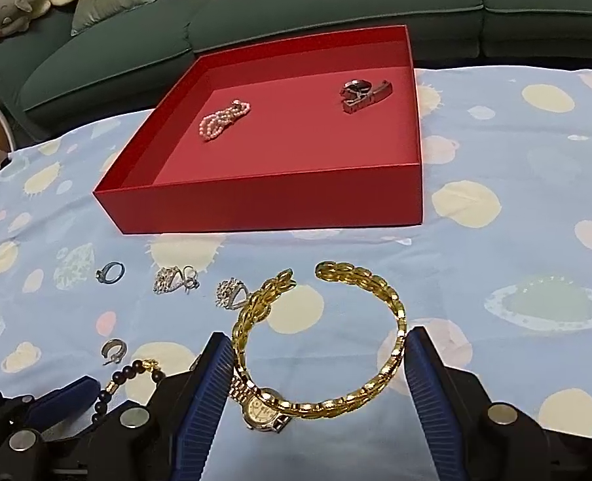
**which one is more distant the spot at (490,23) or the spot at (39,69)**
The spot at (39,69)

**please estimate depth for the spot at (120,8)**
113.8 centimeters

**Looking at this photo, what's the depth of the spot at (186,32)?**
89.2 centimeters

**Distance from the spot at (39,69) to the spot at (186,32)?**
61.4 centimeters

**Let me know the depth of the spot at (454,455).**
6.9 centimeters

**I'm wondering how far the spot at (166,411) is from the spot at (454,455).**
6.2 centimeters

